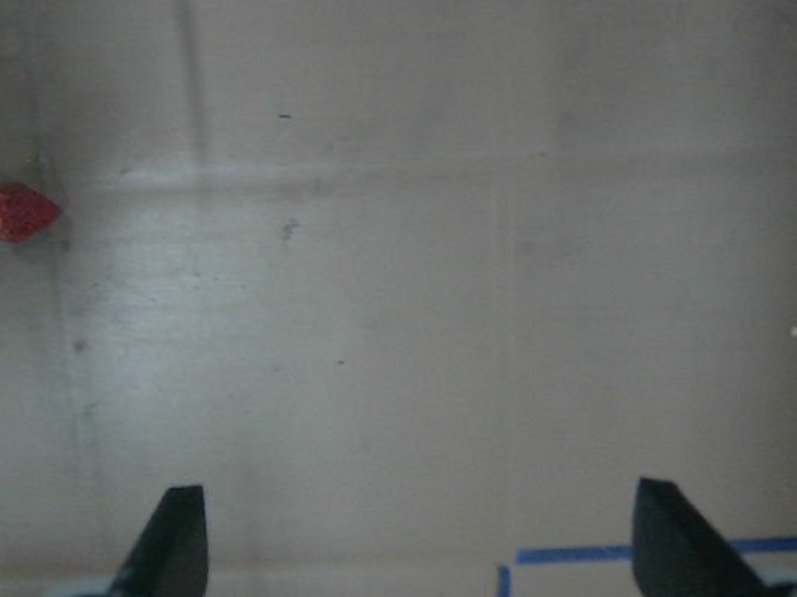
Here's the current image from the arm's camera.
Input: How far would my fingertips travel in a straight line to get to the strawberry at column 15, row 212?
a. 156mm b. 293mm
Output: b
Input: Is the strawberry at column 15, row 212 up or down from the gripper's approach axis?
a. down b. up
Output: b
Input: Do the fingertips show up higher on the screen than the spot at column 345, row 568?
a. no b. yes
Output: b
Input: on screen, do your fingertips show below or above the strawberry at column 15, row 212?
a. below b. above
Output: a
